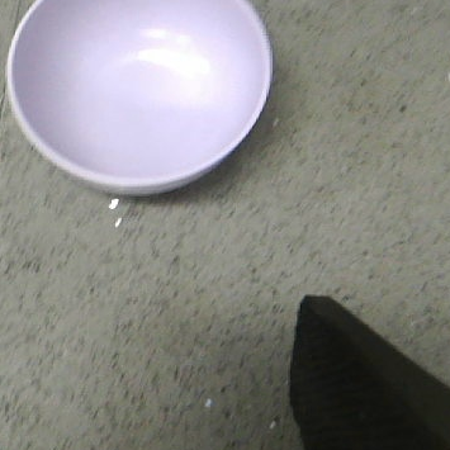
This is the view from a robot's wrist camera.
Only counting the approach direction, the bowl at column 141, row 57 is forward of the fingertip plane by 270 mm.
